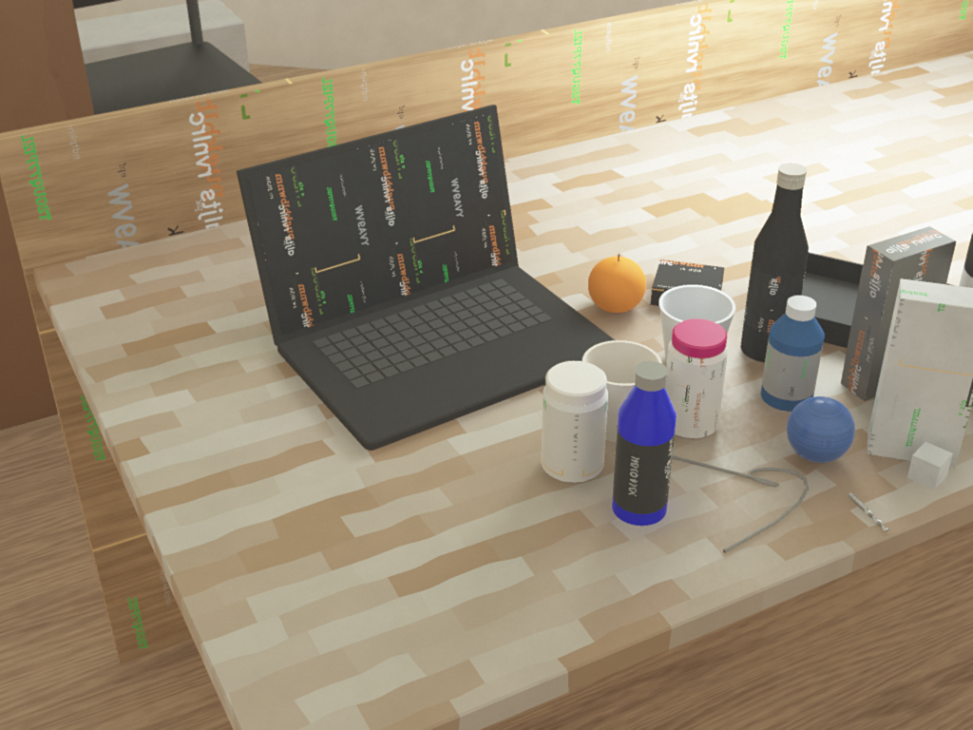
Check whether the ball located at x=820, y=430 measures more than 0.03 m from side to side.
yes
